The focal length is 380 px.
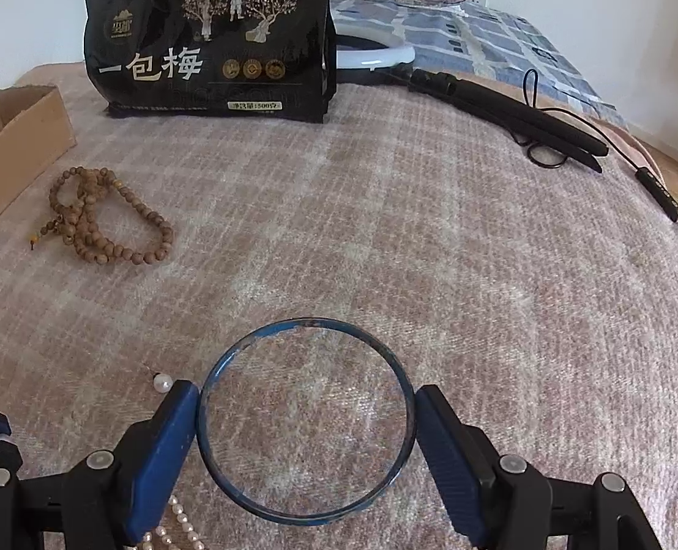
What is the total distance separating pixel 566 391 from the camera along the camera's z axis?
6.14 inches

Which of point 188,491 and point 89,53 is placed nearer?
point 188,491

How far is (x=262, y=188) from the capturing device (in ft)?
0.768

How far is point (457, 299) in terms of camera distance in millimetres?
187

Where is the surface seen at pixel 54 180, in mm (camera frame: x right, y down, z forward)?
(-235, -83, 241)

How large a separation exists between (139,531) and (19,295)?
0.194 m

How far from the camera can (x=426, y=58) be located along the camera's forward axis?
48.6cm

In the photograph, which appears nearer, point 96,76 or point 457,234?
point 457,234

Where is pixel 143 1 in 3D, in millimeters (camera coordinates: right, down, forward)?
(-162, -244, 231)

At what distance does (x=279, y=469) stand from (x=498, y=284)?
0.479 ft

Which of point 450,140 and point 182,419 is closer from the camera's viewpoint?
point 182,419

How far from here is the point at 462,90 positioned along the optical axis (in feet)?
1.076

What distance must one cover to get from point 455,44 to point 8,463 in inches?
30.37

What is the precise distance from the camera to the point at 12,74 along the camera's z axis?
0.394 metres

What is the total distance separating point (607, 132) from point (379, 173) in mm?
357

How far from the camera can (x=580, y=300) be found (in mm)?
192

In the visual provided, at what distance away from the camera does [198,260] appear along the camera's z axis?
194mm
